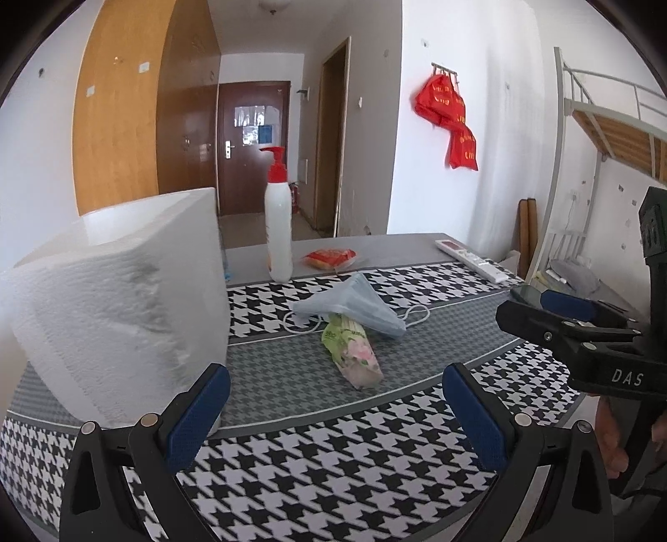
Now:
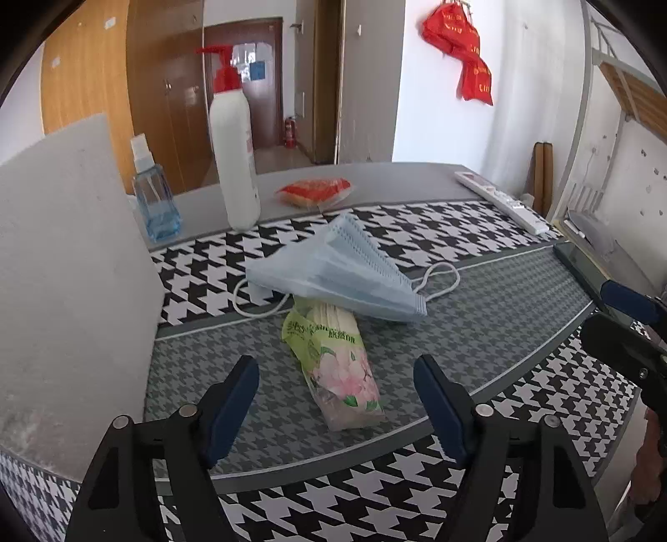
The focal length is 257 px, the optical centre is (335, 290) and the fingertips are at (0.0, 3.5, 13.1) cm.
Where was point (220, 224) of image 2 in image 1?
[263, 277]
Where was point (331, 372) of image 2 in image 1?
[354, 348]
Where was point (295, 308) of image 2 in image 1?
[329, 323]
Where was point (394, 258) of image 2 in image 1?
[386, 303]
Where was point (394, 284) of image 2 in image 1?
[386, 311]
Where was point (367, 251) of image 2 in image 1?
[371, 294]
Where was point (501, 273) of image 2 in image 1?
[462, 310]
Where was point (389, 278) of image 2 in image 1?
[384, 308]
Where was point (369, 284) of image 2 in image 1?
[373, 308]
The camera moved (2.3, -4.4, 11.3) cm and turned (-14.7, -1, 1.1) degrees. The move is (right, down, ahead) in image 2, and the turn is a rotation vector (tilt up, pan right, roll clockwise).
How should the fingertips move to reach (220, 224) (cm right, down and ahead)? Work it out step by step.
Match in image 1: (263, 277)
Lens distortion: too large to triangulate
Depth ≈ 26.8 cm
Right of the camera ≈ -13.2 cm
Down from the camera ≈ -7.5 cm
Offset = (right, down, depth) - fingertips = (-13.2, -7.5, 26.8) - (0.0, 3.5, 13.1) = (-13.2, -11.0, 13.7) cm
If I closed now, would that point be between the fingertips? no
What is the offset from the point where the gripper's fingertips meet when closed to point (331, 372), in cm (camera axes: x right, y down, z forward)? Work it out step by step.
Match in image 1: (354, 348)
Lens distortion: small
Corrected for the turn = (354, 348) rotated by (14.7, 1, -1.1) degrees = (358, 281)
Disparity in y = 281 - 372 = -91 px
Pixels from centre = 281 - 290 = -9 px
Depth = (focal length · move down - pixels from centre · move ahead) / disparity = (257 · (-4.4) - (-9) · 11.3) / (-91) = (-1130.8 - (-101.7)) / (-91) = -1029.1 / (-91) = 11.3 cm
Right of the camera = (x - centre x) · depth / focal length = (331 - 335) · 11.3 / 257 = -0.2 cm
Down from the camera = (y - centre y) · depth / focal length = (372 - 290) · 11.3 / 257 = 3.6 cm
Offset = (right, down, depth) - fingertips = (-0.2, 3.6, 11.3) - (0.0, 3.5, 13.1) = (-0.2, 0.1, -1.8) cm
If I closed now, would that point be between the fingertips? yes
